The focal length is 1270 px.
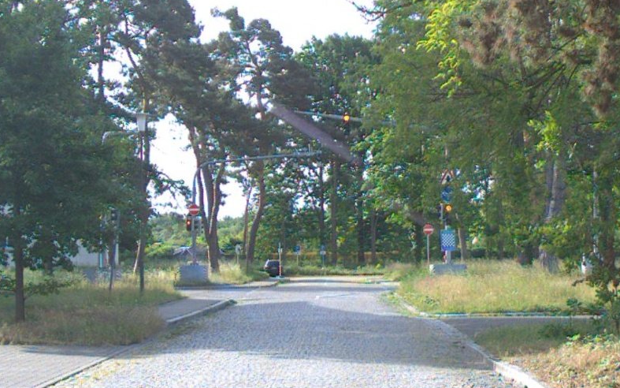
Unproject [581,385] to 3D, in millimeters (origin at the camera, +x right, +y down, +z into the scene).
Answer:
(2949, 1979, 13644)

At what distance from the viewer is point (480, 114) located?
2159 centimetres

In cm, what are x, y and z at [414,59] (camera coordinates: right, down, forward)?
(188, -228, 2283)

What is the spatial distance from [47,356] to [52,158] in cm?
606

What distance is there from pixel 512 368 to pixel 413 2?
670 centimetres

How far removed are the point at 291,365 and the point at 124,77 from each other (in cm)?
5285

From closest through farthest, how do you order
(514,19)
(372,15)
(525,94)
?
(514,19) < (525,94) < (372,15)

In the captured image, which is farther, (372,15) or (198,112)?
(198,112)

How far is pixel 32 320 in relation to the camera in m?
27.0

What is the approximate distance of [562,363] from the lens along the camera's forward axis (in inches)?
592

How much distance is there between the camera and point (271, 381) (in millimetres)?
15946

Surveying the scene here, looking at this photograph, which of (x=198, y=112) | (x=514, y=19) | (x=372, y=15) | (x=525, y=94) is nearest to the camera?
(x=514, y=19)

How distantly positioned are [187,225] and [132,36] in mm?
12643

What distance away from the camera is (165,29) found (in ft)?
234

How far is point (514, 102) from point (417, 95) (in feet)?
5.60

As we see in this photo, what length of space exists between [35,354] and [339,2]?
7.88 meters

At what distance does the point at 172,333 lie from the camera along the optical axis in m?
26.6

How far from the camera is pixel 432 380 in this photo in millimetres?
15721

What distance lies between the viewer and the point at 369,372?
56.3 feet

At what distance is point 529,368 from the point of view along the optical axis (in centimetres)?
1620

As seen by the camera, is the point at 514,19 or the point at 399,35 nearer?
the point at 514,19

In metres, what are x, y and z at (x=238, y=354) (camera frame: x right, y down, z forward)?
(-1.17, 2.51, 20.92)
